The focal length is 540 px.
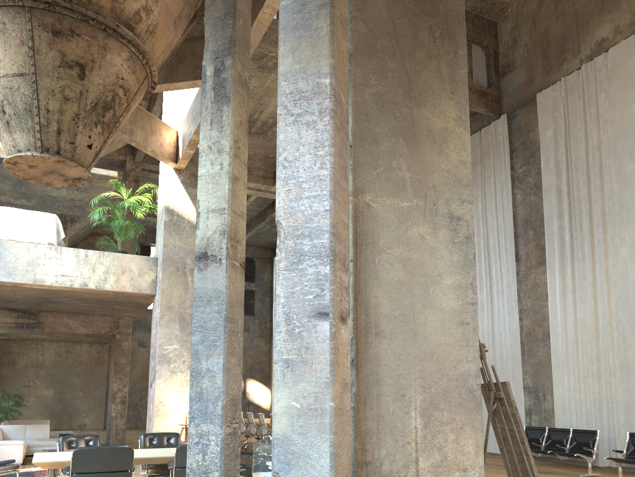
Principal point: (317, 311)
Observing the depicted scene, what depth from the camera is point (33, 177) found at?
18.6 ft

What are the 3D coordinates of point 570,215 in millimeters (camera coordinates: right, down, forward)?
(5608, -2146, 12065)

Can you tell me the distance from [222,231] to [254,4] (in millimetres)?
3448

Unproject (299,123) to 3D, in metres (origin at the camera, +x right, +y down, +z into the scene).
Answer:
(-0.09, -1.01, 2.91)

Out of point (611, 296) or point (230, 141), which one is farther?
point (611, 296)

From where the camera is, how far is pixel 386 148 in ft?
13.0

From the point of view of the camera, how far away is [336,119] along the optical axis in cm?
291

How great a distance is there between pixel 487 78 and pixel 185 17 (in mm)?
11061

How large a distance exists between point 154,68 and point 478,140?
1122 cm

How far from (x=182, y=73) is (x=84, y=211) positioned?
7.84m

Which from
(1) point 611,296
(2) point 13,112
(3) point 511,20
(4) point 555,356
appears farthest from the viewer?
(3) point 511,20

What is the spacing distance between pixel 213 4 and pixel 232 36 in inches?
16.6

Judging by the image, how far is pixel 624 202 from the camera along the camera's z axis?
10898 mm

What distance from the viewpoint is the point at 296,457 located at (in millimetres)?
2640

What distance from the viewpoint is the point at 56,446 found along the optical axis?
13.3 metres

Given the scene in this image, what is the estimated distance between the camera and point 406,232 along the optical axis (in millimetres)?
3923

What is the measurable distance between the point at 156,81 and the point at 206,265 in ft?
9.25

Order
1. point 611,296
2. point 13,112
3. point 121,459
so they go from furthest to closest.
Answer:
point 611,296
point 121,459
point 13,112

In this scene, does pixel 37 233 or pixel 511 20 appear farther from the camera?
pixel 511 20

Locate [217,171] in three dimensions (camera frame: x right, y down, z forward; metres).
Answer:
(-0.85, -1.19, 4.61)

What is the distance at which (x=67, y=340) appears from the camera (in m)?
23.5

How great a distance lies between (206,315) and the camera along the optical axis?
14.5ft

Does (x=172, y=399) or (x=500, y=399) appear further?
(x=172, y=399)
